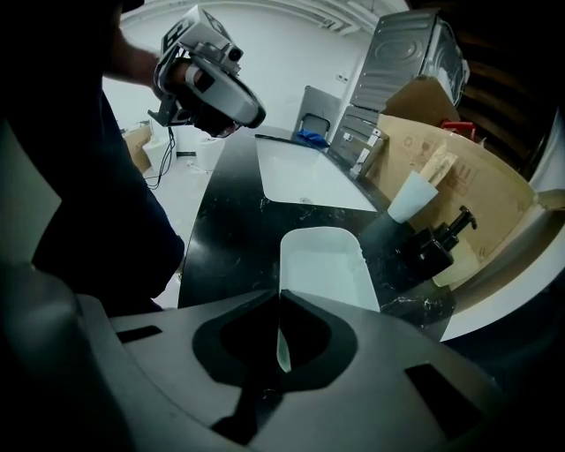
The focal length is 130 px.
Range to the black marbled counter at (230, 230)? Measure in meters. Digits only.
0.15
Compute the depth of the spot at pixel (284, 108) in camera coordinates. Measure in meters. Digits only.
1.60
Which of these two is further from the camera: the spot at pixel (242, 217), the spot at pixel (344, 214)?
spot at pixel (344, 214)
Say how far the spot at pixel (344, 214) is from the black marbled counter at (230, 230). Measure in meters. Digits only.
0.19
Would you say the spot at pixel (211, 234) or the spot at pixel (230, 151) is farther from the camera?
spot at pixel (230, 151)
